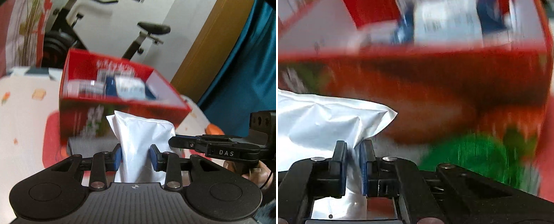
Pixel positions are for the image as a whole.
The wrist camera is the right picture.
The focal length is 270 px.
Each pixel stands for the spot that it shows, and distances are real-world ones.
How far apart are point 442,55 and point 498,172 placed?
93 millimetres

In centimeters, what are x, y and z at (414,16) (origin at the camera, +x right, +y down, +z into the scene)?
(0.1, -12.6, 34.1)

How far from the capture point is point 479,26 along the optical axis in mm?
297

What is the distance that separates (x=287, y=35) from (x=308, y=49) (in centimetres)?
4.2

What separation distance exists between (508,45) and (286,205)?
158 millimetres

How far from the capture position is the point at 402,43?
1.102 ft

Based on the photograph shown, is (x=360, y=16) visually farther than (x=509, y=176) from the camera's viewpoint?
Yes

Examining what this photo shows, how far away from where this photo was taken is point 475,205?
0.236ft

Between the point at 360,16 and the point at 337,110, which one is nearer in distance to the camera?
the point at 337,110

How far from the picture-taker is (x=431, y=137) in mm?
259

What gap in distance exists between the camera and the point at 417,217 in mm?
66

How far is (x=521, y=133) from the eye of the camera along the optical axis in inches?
8.72

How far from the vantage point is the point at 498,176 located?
18.3cm

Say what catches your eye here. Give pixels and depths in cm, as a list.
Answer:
- blue-and-white packets (447, 17): 31.9 cm

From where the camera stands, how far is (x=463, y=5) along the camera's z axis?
309 millimetres

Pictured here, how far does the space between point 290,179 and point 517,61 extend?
153 millimetres

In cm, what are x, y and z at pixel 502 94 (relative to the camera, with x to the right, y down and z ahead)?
(6.7, -1.2, 19.5)

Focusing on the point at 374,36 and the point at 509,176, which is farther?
the point at 374,36
